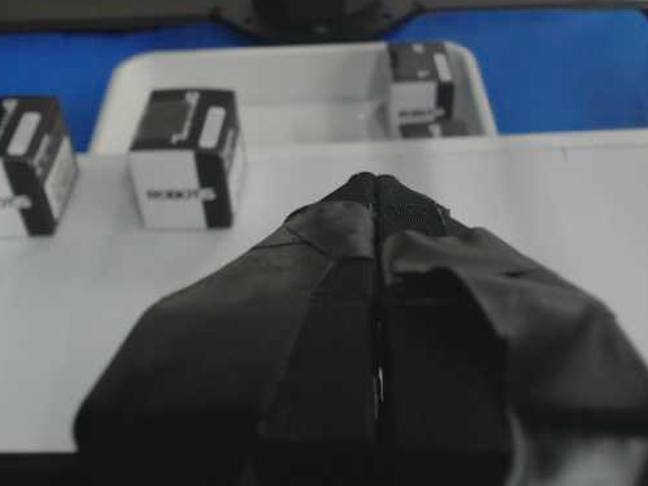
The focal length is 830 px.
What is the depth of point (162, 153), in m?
0.428
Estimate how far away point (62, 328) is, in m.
0.411
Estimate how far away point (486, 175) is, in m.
0.499
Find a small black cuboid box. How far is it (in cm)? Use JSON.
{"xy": [32, 162], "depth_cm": 42.1}
